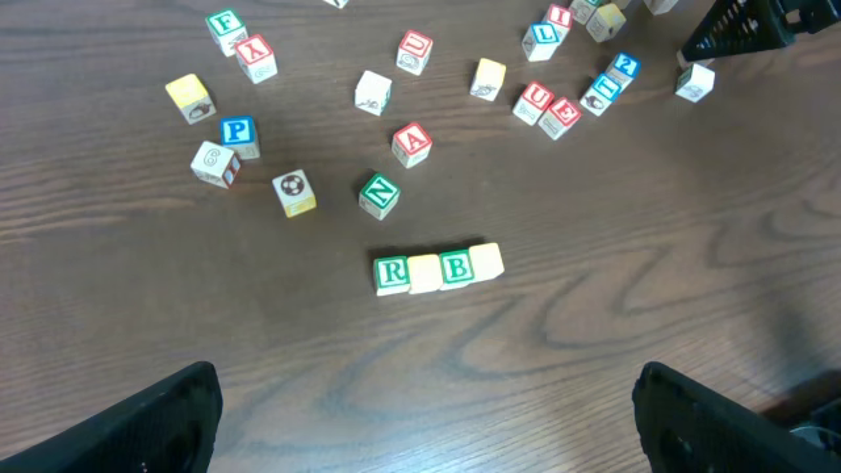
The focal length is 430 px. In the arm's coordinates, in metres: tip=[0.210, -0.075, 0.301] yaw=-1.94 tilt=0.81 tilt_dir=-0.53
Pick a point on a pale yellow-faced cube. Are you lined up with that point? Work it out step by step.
Pale yellow-faced cube: pixel (425, 264)
Going straight down, the gripper lands at: (363, 387)
Gap right in the picture ≈ 0.049 m
Gap up in the picture ≈ 0.108 m
Picture right, in the arm's axes = (cos(yaw), sin(yaw)) = (cos(-1.94), sin(-1.94)) = (-0.361, -0.933)
Picture up, in the arm's axes = (-sin(yaw), cos(yaw)) = (0.933, -0.361)
Move = gap right · picture right + gap up · picture up = 0.049 · (-0.361, -0.933) + 0.108 · (0.933, -0.361) = (0.083, -0.085) m
Goal = tip + move = (0.210, -0.075) + (0.083, -0.085) = (0.293, -0.160) m
Distance to move = √(0.083² + (-0.085)²) = 0.119 m
Lined up (within 0.02 m)? 0.119 ≥ 0.02, so no
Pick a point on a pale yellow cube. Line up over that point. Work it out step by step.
Pale yellow cube: pixel (486, 256)
Going straight down, the gripper lands at: (363, 387)
Gap right in the picture ≈ 0.109 m
Gap up in the picture ≈ 0.119 m
Picture right, in the arm's axes = (cos(yaw), sin(yaw)) = (cos(-1.94), sin(-1.94)) = (-0.361, -0.933)
Picture up, in the arm's axes = (-sin(yaw), cos(yaw)) = (0.933, -0.361)
Move = gap right · picture right + gap up · picture up = 0.109 · (-0.361, -0.933) + 0.119 · (0.933, -0.361) = (0.072, -0.145) m
Goal = tip + move = (0.210, -0.075) + (0.072, -0.145) = (0.282, -0.220) m
Distance to move = √(0.072² + (-0.145)²) = 0.162 m
Already lined up (within 0.02 m)? 0.162 ≥ 0.02, so no
